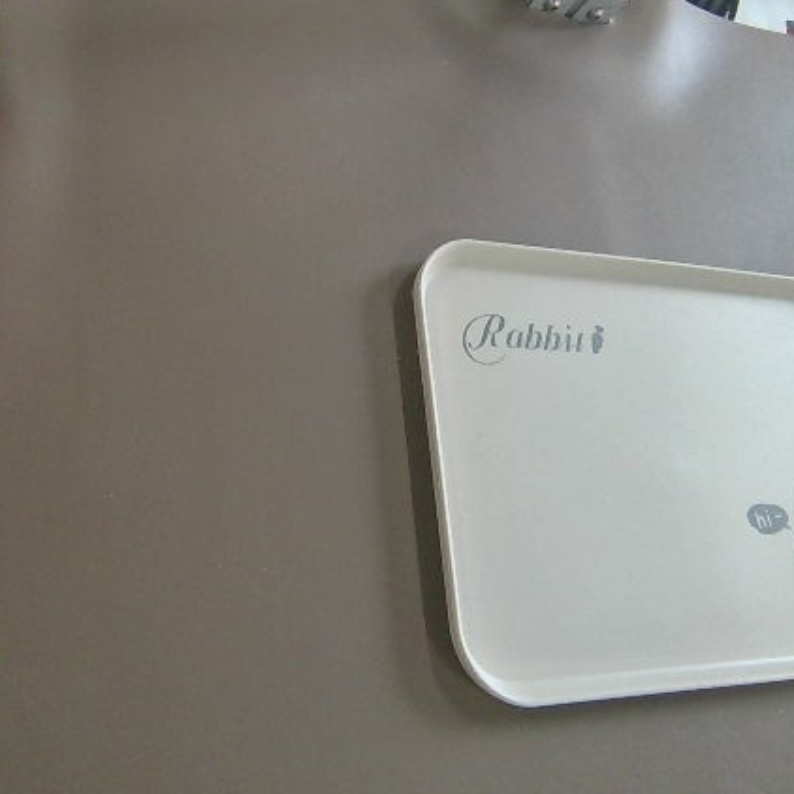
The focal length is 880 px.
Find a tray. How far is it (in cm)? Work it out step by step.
Location: (674, 484)
Edges: (648, 262), (694, 687)
Apparent size = √((694 − 648)² + (687 − 262)²) = 427 px
Physical size ≈ 22.2 cm
Distance = focal length × physical size / apparent size = 880 × 22.2 / 427 = 45.8 cm
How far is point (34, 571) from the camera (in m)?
0.331
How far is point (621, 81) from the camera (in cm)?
54.4
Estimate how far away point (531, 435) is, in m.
0.430
